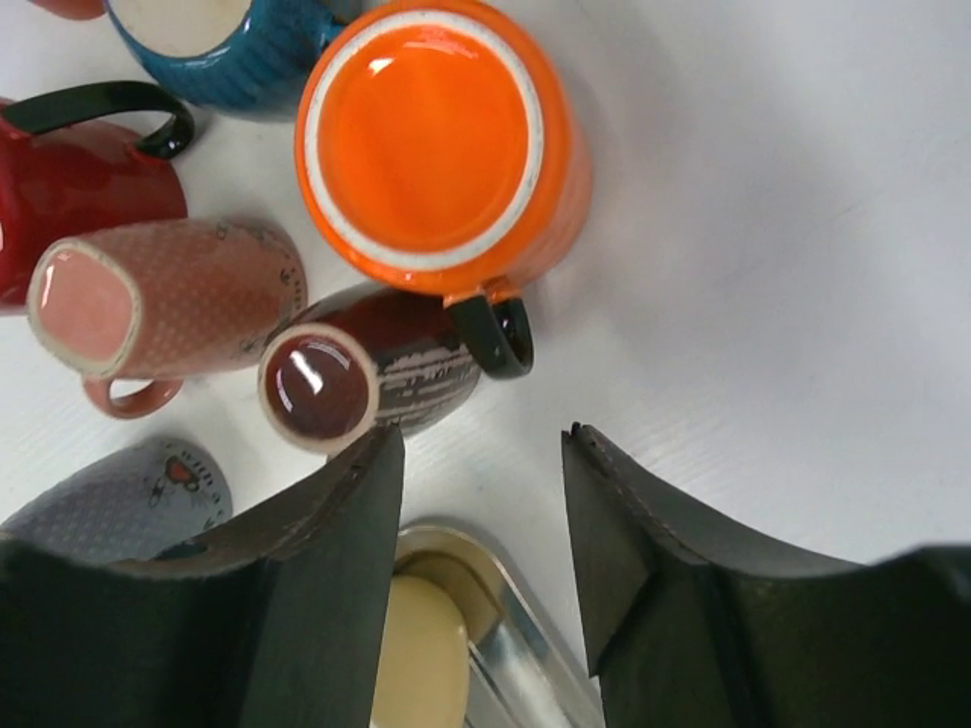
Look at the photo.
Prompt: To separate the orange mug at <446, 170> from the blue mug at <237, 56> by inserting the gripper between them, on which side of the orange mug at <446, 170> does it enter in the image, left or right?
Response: Left

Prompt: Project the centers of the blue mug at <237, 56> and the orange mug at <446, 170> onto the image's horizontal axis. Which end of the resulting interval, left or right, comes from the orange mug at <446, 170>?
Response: Right

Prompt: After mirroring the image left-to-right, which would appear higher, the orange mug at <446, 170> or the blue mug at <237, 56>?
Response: The blue mug

